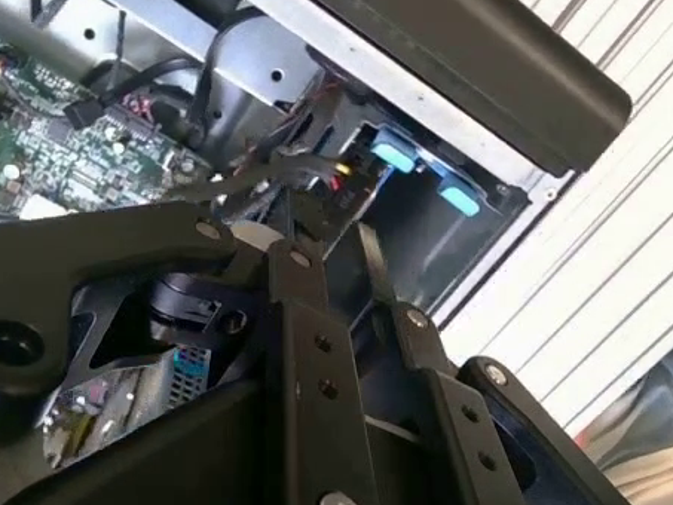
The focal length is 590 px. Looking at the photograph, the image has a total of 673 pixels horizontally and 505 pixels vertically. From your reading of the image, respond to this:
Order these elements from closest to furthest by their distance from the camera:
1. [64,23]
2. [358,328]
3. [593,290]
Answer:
[358,328] < [64,23] < [593,290]

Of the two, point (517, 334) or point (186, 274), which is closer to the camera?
point (186, 274)

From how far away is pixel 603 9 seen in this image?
0.356 meters

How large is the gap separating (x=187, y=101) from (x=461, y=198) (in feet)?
0.580

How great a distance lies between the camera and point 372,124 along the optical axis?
8.41 inches

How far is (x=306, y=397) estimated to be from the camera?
0.078 m

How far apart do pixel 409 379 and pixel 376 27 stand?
123mm

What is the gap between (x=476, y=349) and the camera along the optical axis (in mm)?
459

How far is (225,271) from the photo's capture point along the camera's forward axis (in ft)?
0.370

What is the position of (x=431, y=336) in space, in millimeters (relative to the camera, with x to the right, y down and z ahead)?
(19, 17, 121)

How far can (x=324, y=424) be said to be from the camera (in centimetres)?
7.5

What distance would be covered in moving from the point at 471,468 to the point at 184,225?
0.205 feet

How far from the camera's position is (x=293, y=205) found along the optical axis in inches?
5.60

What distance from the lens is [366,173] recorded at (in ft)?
0.711

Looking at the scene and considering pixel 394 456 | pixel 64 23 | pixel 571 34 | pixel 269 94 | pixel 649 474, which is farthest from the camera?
pixel 649 474

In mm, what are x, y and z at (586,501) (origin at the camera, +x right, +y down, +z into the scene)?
(38, 38, 92)

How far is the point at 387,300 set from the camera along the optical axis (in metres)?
0.127

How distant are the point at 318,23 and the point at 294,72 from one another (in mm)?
76

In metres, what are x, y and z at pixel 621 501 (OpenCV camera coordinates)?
(0.045, 0.040, 0.095)

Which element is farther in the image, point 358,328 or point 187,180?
point 187,180

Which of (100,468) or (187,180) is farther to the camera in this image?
(187,180)

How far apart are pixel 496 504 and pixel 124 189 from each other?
31.8cm

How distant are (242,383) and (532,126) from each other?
0.512 feet
